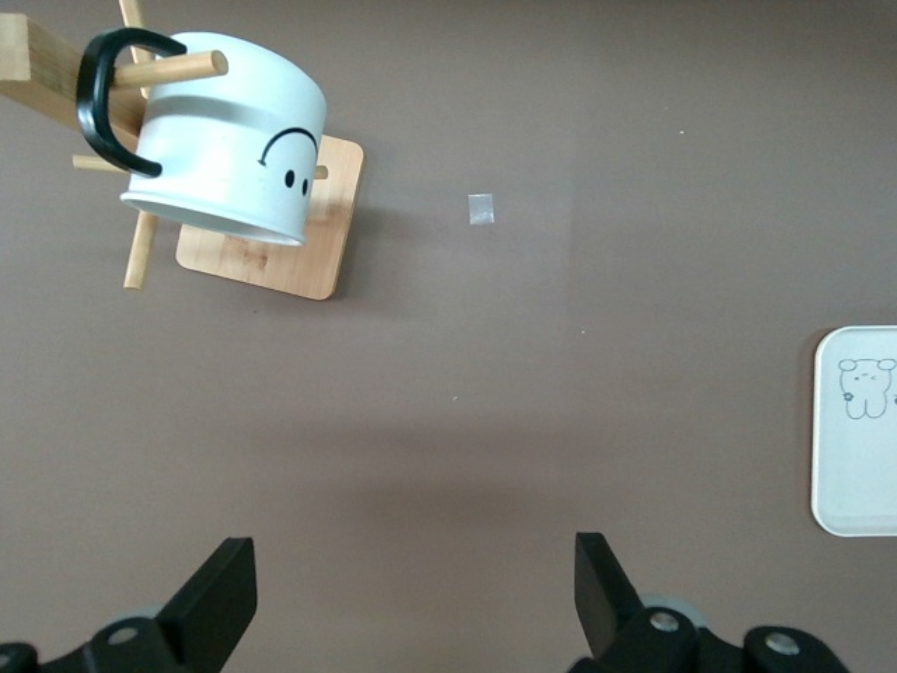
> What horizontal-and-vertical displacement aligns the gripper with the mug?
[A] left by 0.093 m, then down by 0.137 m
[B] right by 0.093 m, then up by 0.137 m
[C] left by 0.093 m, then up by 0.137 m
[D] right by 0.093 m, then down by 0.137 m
C
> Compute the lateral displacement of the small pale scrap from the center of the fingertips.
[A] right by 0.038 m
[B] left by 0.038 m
A
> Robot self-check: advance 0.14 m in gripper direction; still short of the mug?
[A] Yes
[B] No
B
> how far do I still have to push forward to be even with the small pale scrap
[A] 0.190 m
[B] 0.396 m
B
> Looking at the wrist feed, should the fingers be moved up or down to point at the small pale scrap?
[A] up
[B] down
A
